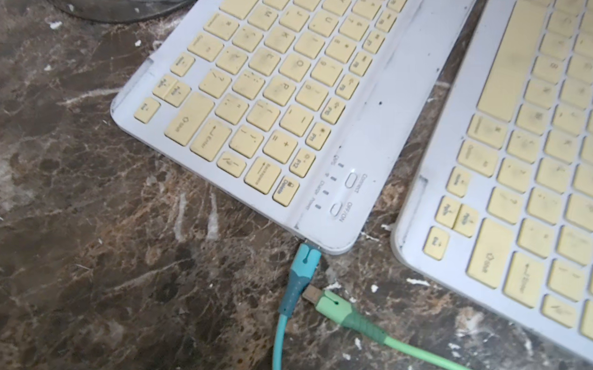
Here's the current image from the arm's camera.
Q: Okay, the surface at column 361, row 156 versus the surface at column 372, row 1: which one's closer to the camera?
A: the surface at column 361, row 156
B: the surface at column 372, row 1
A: A
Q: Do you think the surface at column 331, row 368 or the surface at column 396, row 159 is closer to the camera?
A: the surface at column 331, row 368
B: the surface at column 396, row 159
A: A
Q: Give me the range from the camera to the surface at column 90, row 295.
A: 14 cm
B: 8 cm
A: A
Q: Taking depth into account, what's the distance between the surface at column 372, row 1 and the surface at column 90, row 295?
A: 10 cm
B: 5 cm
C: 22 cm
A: C
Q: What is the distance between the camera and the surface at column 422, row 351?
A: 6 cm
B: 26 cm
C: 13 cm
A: C
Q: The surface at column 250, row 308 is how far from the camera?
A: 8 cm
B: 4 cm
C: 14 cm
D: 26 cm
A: C
